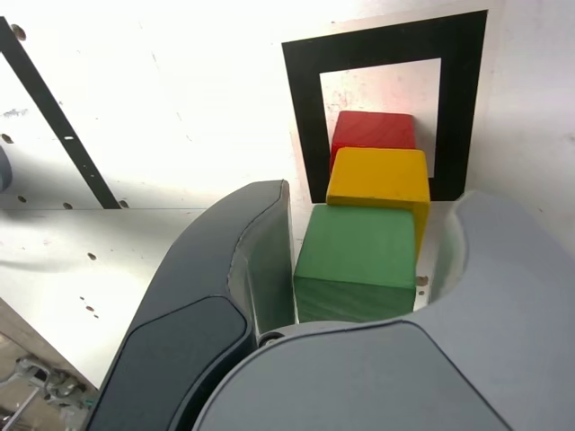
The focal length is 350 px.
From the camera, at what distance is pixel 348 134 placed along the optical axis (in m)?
0.180

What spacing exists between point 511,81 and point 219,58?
0.503ft

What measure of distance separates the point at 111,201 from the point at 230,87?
16.1 cm

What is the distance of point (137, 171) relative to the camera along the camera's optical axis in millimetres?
269

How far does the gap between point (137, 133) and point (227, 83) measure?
0.083 m

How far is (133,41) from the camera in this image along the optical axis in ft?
0.671

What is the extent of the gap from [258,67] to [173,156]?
9.5 centimetres

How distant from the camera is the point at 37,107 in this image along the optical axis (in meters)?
0.253

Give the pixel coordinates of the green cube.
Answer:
(358, 263)

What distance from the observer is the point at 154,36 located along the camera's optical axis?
199mm

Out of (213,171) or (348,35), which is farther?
(213,171)

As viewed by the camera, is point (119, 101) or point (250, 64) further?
point (119, 101)

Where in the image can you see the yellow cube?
(378,180)

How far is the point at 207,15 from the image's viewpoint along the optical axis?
185 millimetres

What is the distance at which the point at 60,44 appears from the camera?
217 mm

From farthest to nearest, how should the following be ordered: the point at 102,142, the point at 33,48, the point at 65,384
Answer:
the point at 65,384, the point at 102,142, the point at 33,48

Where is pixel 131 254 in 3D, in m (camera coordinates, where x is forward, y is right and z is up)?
(0.343, -0.150, -0.038)

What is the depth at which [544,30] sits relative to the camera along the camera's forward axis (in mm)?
156

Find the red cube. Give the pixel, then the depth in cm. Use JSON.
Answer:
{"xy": [373, 129], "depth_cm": 18.2}

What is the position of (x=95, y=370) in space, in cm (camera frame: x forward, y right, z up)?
(58.4, -31.8, -26.0)
